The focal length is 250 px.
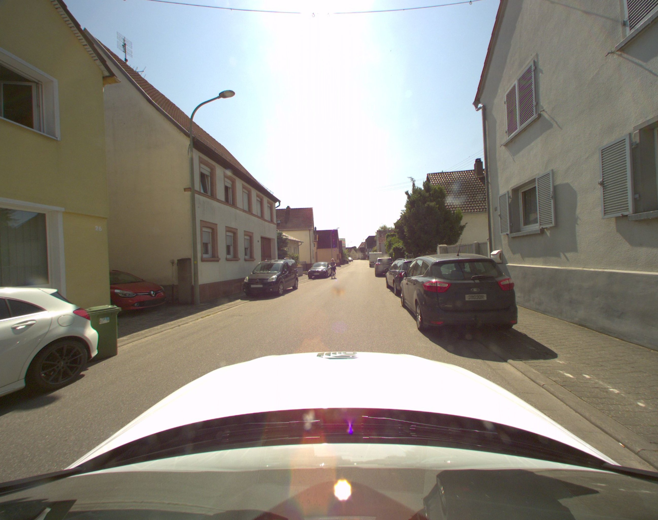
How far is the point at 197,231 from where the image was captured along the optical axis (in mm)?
10259

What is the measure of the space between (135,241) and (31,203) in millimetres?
5736

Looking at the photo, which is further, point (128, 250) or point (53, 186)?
point (128, 250)

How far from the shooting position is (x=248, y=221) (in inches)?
588

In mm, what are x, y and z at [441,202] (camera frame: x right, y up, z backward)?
(7589, 3863, -17278)

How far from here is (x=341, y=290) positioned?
39.9ft

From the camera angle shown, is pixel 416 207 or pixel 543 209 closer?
pixel 543 209

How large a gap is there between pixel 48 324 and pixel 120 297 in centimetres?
532

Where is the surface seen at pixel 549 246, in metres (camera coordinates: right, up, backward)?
(4.82, 0.27, -5.49)

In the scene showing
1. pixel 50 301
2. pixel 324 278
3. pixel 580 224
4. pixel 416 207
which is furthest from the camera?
pixel 324 278

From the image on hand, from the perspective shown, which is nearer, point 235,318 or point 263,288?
point 235,318

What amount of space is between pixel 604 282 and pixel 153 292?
11507mm

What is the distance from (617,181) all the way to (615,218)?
583mm

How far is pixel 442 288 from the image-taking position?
437cm

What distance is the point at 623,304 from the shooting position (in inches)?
152

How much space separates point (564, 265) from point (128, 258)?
14.4 metres

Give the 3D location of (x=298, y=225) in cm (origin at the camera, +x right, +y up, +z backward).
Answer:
(-570, 526, -3993)

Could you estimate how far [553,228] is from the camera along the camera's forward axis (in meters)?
5.35

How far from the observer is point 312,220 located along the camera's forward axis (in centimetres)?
4091

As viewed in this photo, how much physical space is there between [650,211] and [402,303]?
5.28 m

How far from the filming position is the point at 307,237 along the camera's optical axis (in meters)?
39.5

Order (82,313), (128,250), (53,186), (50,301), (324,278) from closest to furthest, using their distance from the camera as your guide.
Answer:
(50,301) → (82,313) → (53,186) → (128,250) → (324,278)

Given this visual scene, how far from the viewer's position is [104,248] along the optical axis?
21.0 feet
